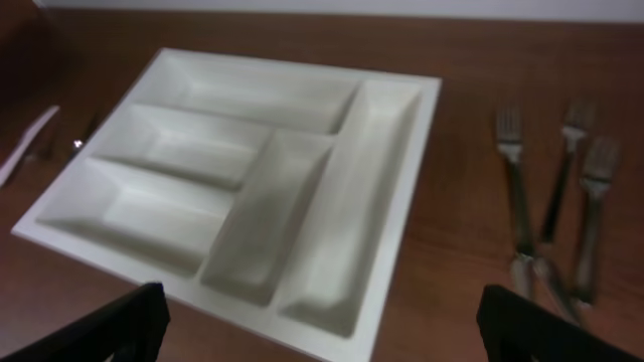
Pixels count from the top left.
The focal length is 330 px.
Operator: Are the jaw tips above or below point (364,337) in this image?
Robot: above
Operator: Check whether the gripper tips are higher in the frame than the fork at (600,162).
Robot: no
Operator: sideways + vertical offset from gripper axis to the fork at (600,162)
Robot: right: 31 centimeters; down: 6 centimeters
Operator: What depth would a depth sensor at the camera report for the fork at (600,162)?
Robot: ~36 centimeters
